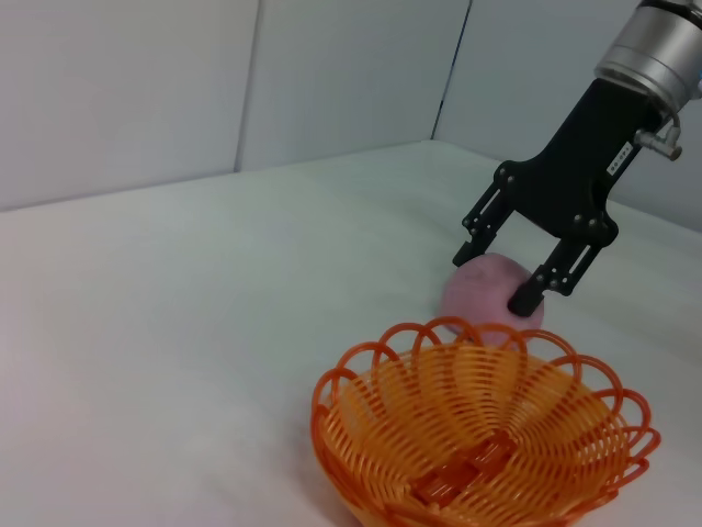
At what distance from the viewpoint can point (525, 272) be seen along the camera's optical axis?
16.18 inches

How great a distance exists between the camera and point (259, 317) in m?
0.388

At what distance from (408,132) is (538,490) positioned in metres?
0.596

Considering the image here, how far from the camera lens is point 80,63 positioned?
1.432 feet

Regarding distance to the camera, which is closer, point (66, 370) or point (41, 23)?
point (66, 370)

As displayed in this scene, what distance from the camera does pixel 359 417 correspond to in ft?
0.960

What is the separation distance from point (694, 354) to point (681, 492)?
171mm

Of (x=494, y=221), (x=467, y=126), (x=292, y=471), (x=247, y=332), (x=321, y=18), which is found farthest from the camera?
(x=467, y=126)

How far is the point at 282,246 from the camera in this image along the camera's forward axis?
0.485m

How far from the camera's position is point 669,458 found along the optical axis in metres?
0.350

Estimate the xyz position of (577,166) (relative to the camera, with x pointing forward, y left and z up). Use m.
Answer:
(0.377, -0.131, 0.056)

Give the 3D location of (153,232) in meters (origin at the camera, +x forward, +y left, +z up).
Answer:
(0.460, 0.131, 0.024)

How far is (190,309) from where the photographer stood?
1.250 ft

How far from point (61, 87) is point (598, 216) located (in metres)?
0.339

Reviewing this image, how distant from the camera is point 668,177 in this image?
0.771 m

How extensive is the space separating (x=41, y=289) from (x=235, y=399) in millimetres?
134

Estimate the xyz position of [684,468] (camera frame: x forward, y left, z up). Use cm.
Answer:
(34.6, -17.5, -10.3)

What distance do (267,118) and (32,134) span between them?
8.64 inches

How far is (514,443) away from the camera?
32.0cm

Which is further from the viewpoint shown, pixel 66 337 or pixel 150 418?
pixel 66 337

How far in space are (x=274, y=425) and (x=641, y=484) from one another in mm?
179

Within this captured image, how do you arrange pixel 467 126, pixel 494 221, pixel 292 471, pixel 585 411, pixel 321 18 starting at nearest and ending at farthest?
pixel 292 471
pixel 585 411
pixel 494 221
pixel 321 18
pixel 467 126

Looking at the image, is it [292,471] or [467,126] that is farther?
[467,126]
